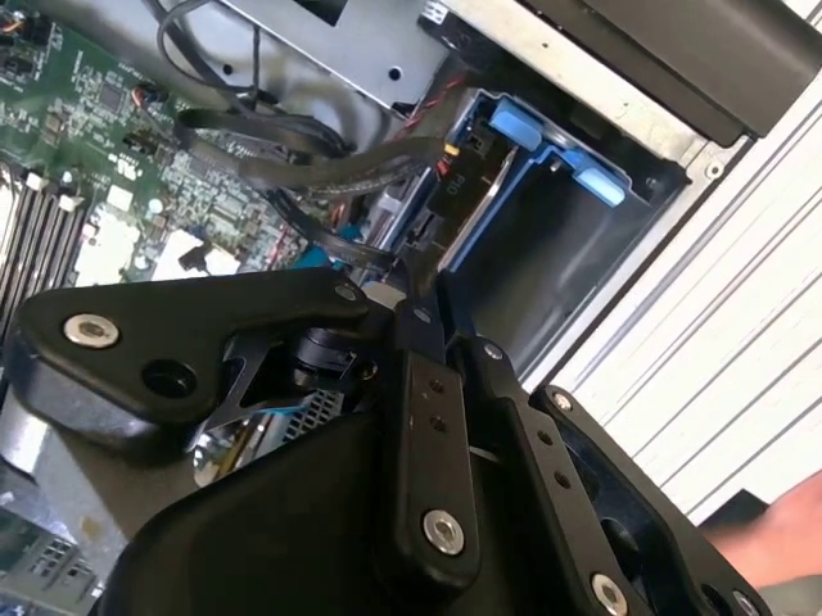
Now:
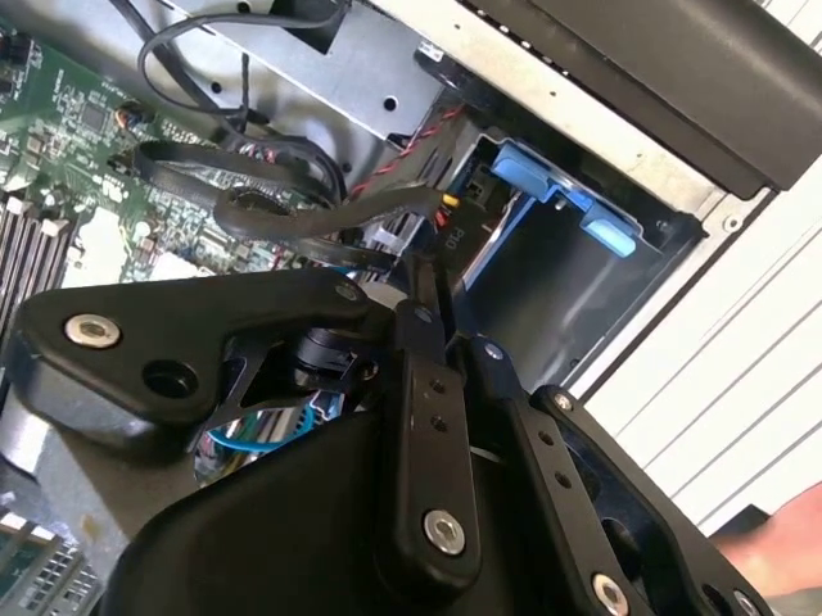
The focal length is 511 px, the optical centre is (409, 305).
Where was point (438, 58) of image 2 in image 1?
[440, 20]
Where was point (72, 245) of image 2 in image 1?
[87, 222]
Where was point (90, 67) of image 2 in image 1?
[107, 48]
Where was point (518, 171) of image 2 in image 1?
[514, 124]
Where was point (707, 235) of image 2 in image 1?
[690, 181]
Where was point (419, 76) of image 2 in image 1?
[422, 45]
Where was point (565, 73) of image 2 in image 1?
[558, 27]
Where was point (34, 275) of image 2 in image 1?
[49, 251]
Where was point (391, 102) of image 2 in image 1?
[395, 71]
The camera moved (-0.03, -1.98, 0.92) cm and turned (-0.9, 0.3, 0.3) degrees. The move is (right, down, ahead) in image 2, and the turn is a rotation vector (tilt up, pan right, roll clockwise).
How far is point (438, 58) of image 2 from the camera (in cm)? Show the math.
Match in image 1: (440, 20)
Lens distortion: small
Corrected for the turn = (440, 20) rotated by (0.9, -0.3, -0.3) degrees = (436, 9)
Disparity in y = 9 - 58 = -49 px
Pixels from centre = 9 - 305 = -296 px
Depth = (focal length * move down - pixels from centre * move ahead) / disparity = (511 * (-1.98) - (-296) * 0.92) / (-49) = (-1011.78 - (-272.32)) / (-49) = -739.46 / (-49) = 15.1 cm
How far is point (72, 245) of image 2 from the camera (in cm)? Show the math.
Match in image 1: (87, 222)
Lens distortion: small
Corrected for the turn = (87, 222) rotated by (0.9, -0.3, -0.3) degrees = (82, 215)
Disparity in y = 215 - 245 = -30 px
Pixels from centre = 215 - 305 = -90 px
Depth = (focal length * move down - pixels from centre * move ahead) / disparity = (511 * (-1.98) - (-90) * 0.92) / (-30) = (-1011.78 - (-82.8)) / (-30) = -928.98 / (-30) = 31.0 cm
